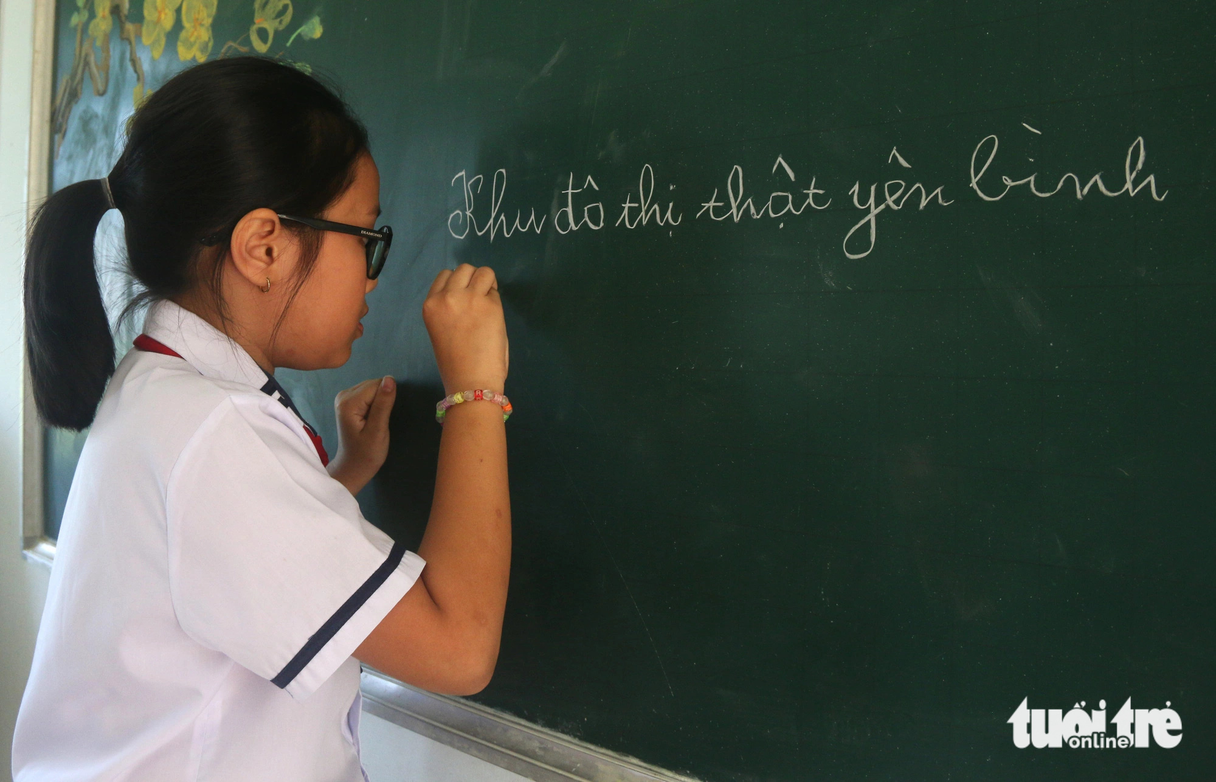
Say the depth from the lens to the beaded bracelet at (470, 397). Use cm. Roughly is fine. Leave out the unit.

71

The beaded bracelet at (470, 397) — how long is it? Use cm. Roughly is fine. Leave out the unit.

6

